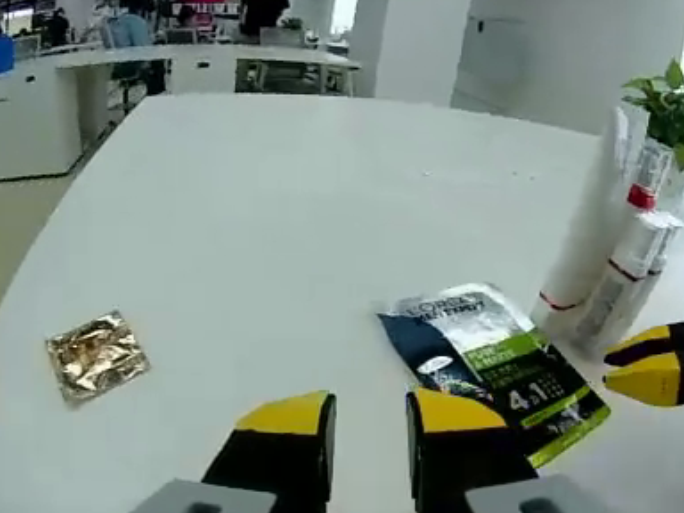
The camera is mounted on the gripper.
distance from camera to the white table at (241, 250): 31.1 centimetres
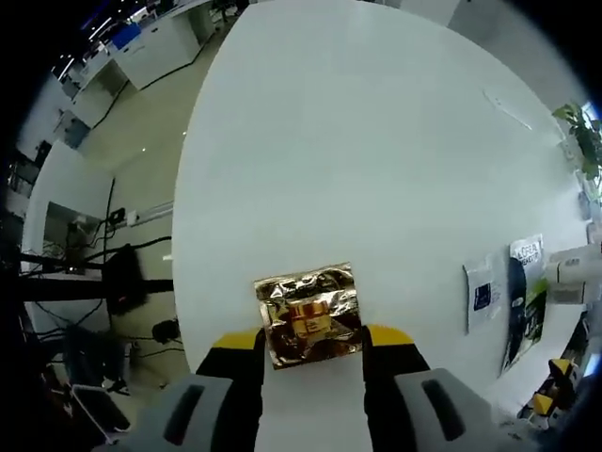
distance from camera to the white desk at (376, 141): 13.8 centimetres
